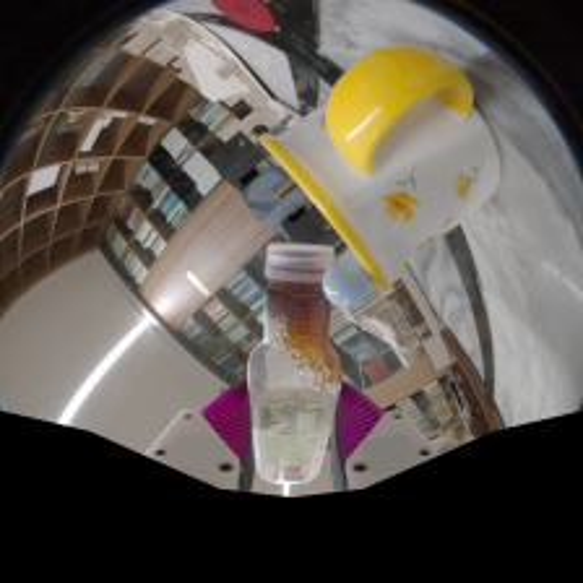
**depth from camera for the spot at (186,308)
Use m. Reply in plain English.**
The spot at (186,308) sits 2.55 m from the camera.

**How far apart are the spot at (128,186) and the spot at (186,308) in real space, point to point in m? Reply in plain English.**
The spot at (186,308) lies at a distance from the spot at (128,186) of about 1.69 m.

**Along the viewing direction, how far away is the spot at (355,279) in m? Reply in plain English.**
From where the picture was taken, the spot at (355,279) is about 0.08 m away.

**Let me check the distance from the spot at (230,378) to the spot at (196,318). Use m. Reply in plain English.**
Between the spot at (230,378) and the spot at (196,318), the distance is 1.04 m.

**What's the distance from my viewpoint to the spot at (196,318) in m? Reply in plain English.**
Seen from the camera, the spot at (196,318) lies at a depth of 2.60 m.

**Judging by depth only, is the spot at (454,274) nearer to the viewer than the spot at (128,186)?**
Yes.

**For this image, determine the depth of the spot at (154,141). Use m. Reply in plain English.**
In this image, the depth of the spot at (154,141) is roughly 1.68 m.

**what is distance of the spot at (230,378) to the camera
Use m. Reply in plain English.**
The depth at the spot at (230,378) is 3.00 m.

